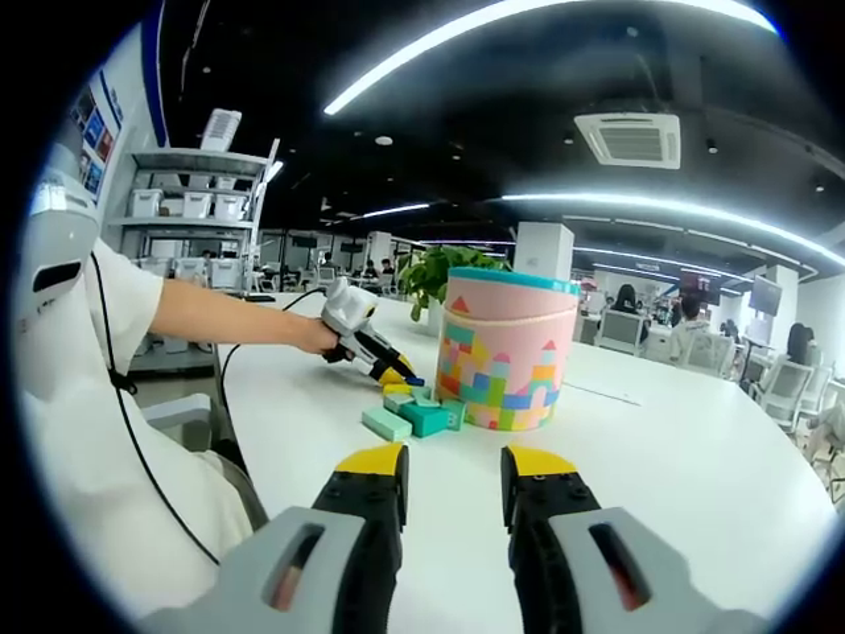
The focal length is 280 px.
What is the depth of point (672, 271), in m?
4.411
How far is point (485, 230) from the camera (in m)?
5.542
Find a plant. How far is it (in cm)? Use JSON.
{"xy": [424, 278], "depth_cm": 80.4}
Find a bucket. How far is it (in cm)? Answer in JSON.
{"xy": [508, 322], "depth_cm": 32.2}
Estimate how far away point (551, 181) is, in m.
3.383
